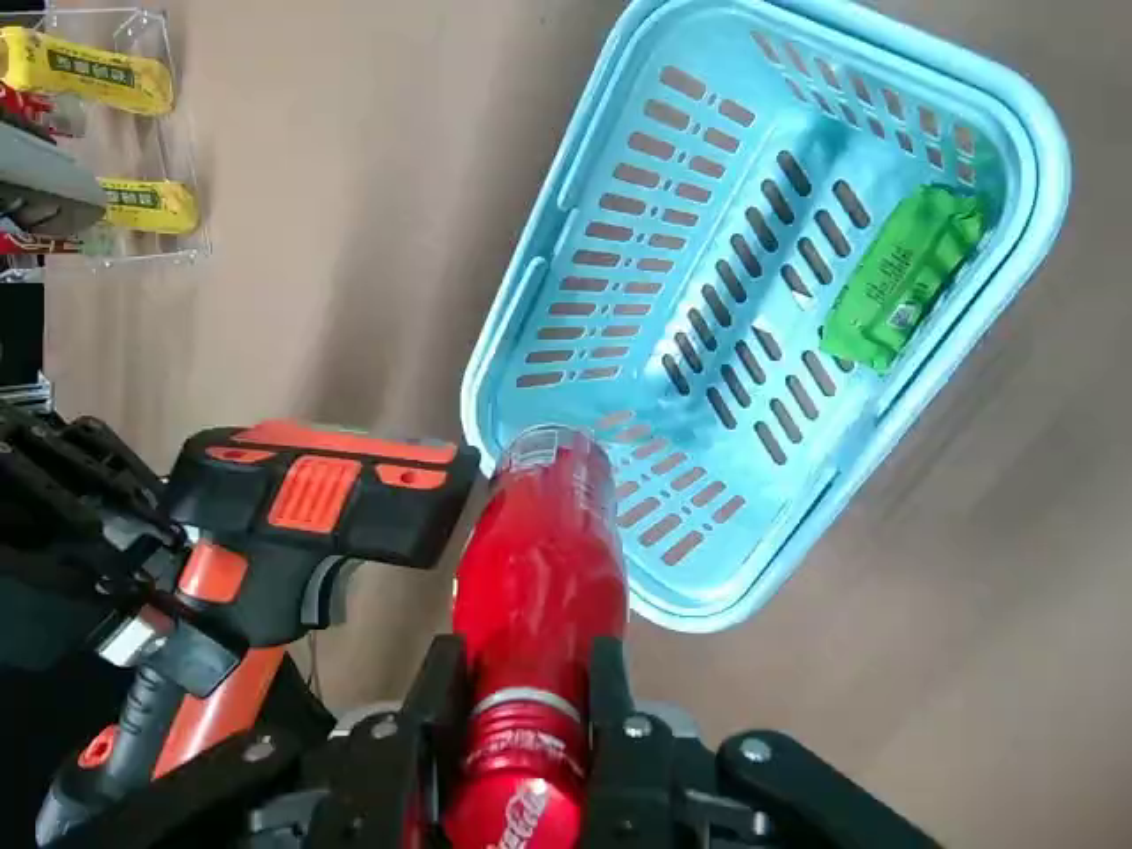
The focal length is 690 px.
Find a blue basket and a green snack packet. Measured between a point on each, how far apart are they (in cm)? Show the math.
Blue basket: at (749, 137), depth ≈ 47.8 cm
Green snack packet: at (938, 225), depth ≈ 40.1 cm
Offset in the image plane ≈ 12.5 cm
Depth offset = 47.8 − 40.1 = 7.7 cm
Distance = √(offset in the image plane² + depth offset²) = √(12.5² + 7.7²) = 14.7 cm
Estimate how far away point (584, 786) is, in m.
0.117
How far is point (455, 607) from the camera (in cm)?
17.1
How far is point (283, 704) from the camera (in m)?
0.926
